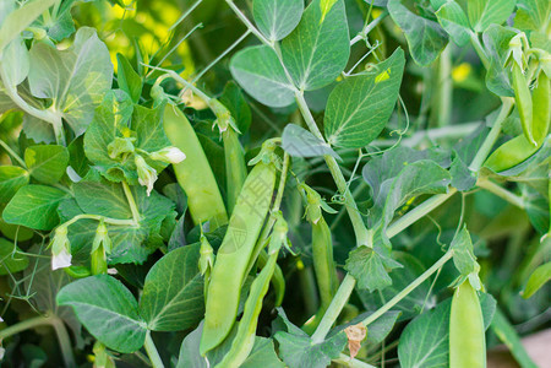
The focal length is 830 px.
point-to-point distance the pea blossom bud @ <145, 173>–the green pea pod @ <236, 255>: 5 cm.
point-to-point distance the plant stem @ <409, 288>–the pea leaf @ <72, 77>: 18 cm.
the pea leaf @ <72, 77> width estimate: 4 cm.
the green pea pod @ <236, 255> maximum length: 8 cm.
real length of the pea blossom bud @ <145, 173>: 2 cm.
camera-to-pea blossom bud @ <145, 173> distance: 36 cm.
